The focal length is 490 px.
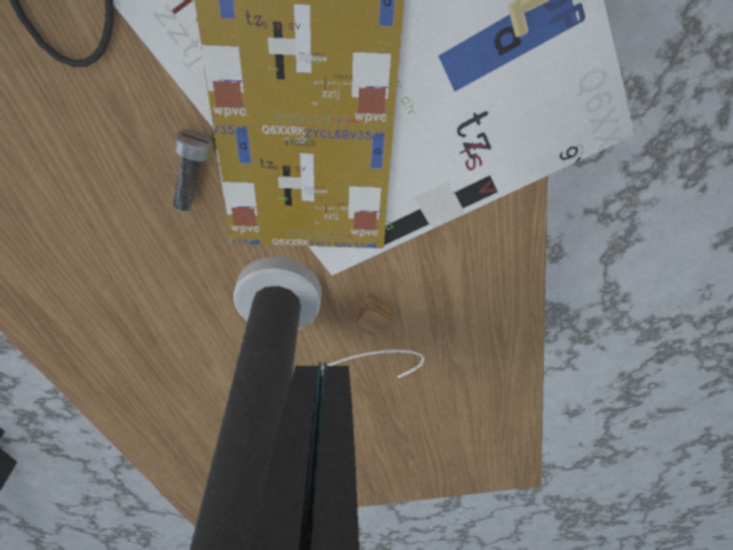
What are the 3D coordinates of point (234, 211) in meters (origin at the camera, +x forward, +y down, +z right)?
(0.451, -0.058, -0.122)

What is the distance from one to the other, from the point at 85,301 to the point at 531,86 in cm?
49.6

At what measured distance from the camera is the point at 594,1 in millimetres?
353

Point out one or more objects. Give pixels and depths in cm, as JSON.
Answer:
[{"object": "book", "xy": [302, 116], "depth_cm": 39.5}, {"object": "hex key", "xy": [519, 15], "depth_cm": 35.1}, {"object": "bolt", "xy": [191, 154], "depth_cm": 39.4}]

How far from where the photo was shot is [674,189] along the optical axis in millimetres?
1145

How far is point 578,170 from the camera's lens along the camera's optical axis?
1.11 m

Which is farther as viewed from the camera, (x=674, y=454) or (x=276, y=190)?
(x=674, y=454)

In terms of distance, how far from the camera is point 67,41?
14.49 inches

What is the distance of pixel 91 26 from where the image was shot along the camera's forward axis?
1.187 feet

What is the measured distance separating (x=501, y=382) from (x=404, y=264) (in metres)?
0.24

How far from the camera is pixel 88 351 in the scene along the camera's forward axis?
585 mm

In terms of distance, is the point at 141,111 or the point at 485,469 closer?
the point at 141,111

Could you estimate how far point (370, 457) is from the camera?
29.23 inches

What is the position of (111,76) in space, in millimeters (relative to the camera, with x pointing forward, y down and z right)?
(384, -156, -200)

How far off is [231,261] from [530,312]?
332 mm

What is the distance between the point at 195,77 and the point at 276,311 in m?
0.21

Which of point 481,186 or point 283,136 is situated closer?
point 283,136

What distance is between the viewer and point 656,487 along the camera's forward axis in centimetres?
204.3
